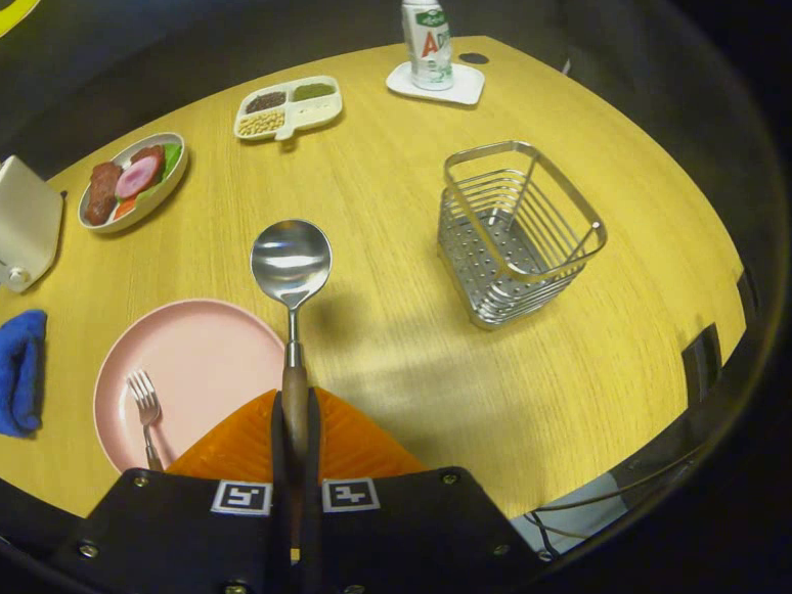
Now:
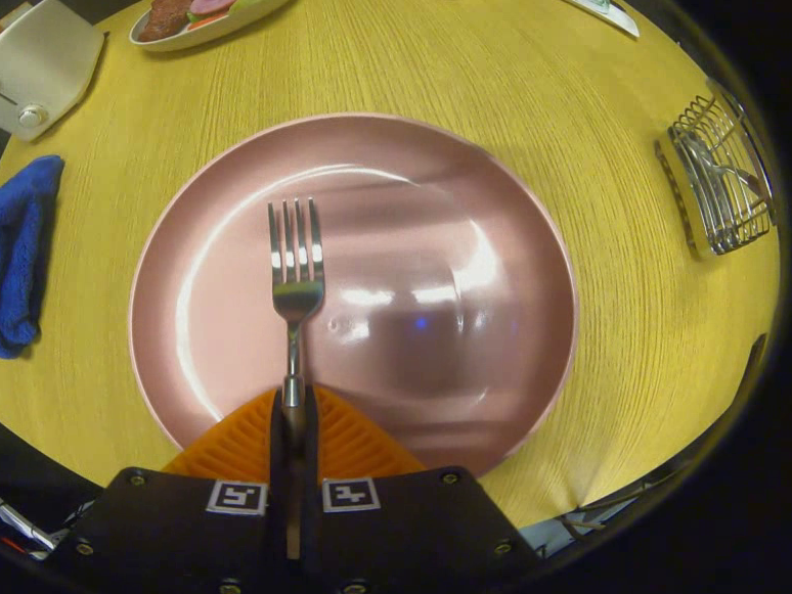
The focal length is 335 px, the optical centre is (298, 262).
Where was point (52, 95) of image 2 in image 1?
[31, 260]
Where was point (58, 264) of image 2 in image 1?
[52, 381]
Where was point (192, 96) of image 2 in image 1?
[121, 273]
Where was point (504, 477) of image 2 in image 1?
hidden
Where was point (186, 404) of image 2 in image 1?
[126, 457]
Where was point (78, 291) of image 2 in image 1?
[66, 399]
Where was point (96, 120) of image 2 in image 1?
[66, 282]
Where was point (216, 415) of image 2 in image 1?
[143, 464]
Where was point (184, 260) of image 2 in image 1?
[119, 379]
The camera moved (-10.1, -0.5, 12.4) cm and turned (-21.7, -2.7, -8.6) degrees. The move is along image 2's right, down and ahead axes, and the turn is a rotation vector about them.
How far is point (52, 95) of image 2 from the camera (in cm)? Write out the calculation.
In image 1: (31, 260)
Lens distortion: too large to triangulate
Depth ≈ 22.7 cm
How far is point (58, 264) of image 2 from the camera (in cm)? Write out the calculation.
In image 1: (52, 381)
Lens distortion: too large to triangulate
Depth ≈ 22.1 cm
